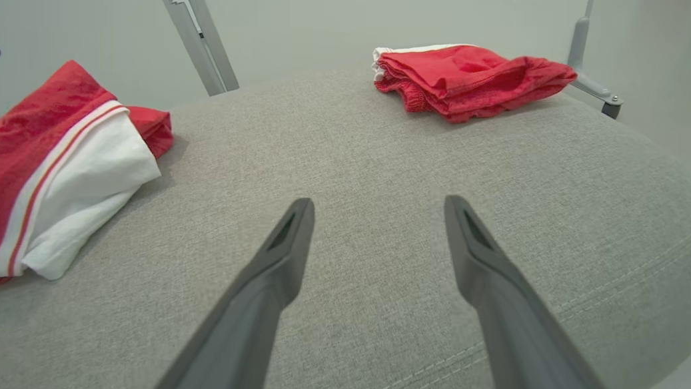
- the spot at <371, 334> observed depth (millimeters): 198
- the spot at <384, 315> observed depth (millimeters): 203
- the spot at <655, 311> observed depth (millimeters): 203
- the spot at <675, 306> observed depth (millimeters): 206
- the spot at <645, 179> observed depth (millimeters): 243
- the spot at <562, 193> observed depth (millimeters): 242
